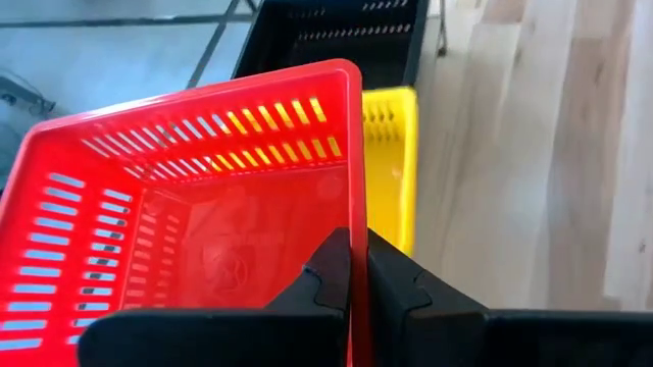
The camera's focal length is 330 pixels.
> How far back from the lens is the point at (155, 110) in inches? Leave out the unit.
5.4
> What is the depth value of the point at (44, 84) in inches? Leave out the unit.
102.2
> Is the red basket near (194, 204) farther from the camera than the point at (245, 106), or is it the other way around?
red basket near (194, 204)
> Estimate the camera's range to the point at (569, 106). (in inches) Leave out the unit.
11.2
